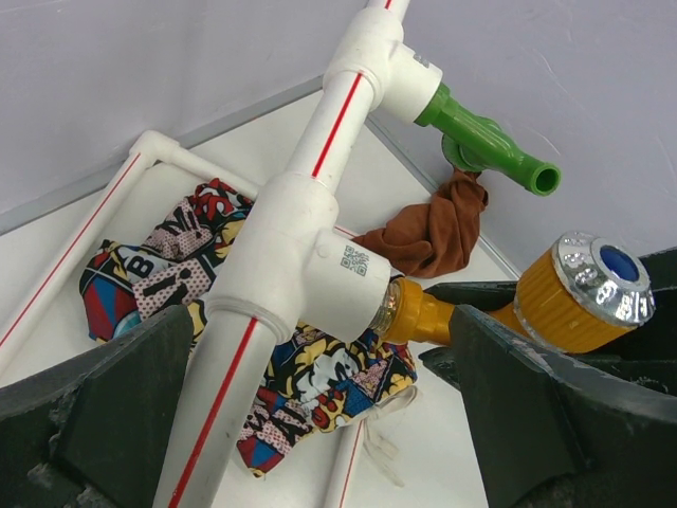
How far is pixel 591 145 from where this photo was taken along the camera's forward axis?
0.671 meters

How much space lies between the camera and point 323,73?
83.1 cm

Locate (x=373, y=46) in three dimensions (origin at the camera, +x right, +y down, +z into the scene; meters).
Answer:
(0.019, -0.112, 0.246)

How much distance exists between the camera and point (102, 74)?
467 mm

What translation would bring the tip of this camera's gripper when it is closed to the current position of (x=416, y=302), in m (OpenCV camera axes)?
(0.036, 0.000, 0.032)

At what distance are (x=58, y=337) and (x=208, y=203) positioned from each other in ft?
0.725

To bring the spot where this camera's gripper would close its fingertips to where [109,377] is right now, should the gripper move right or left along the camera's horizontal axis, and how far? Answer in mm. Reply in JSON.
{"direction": "left", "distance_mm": 40}

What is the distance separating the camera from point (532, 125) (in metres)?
0.710

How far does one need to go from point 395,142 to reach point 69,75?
524 mm

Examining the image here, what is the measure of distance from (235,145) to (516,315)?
0.571m

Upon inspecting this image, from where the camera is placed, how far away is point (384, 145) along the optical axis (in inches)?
31.48

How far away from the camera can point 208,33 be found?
0.536 m

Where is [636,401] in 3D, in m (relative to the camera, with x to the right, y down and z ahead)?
(0.047, 0.024, 0.073)

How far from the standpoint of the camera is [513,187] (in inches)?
30.85

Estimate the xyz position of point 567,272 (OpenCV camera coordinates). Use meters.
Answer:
(0.079, 0.006, 0.160)

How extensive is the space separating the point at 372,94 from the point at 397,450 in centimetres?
46.2

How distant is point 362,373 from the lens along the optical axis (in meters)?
0.540

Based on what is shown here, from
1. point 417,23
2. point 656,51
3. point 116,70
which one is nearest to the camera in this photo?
point 116,70

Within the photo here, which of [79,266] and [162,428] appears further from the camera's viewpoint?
[79,266]

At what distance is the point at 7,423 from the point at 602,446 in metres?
0.086

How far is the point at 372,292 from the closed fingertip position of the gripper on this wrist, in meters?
0.031

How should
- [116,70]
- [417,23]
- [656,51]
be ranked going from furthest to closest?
[417,23], [656,51], [116,70]

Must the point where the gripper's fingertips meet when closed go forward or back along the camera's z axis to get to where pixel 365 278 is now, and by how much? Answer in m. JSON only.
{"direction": "forward", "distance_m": 0.024}

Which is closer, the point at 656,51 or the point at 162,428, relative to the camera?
the point at 162,428

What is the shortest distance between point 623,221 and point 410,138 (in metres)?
0.371

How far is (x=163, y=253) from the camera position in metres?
0.517

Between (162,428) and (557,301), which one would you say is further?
(557,301)
